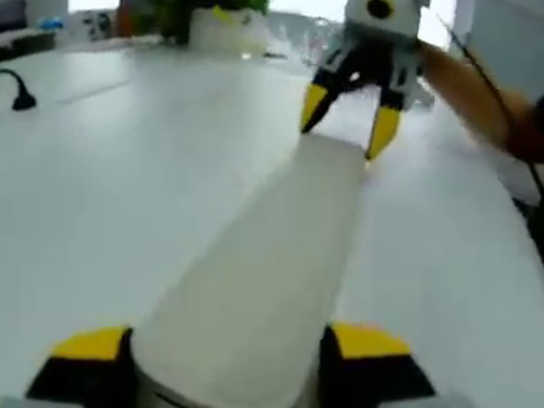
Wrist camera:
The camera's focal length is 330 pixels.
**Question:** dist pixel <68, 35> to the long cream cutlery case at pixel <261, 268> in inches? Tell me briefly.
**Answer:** Best guess: 149 inches.

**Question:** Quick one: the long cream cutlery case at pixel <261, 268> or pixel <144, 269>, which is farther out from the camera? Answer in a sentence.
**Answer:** The more distant is pixel <144, 269>.

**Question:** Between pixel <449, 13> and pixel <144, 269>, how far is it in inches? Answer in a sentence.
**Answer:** I get 108 inches.

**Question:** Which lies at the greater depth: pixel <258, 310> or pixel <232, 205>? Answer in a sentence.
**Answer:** Pixel <232, 205> is the farther one.

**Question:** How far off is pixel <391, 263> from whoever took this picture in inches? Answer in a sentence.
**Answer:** The depth is 8 inches.

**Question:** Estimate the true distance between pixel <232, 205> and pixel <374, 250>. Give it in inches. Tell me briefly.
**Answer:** Roughly 4 inches.

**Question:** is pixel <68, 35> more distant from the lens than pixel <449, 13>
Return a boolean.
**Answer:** true

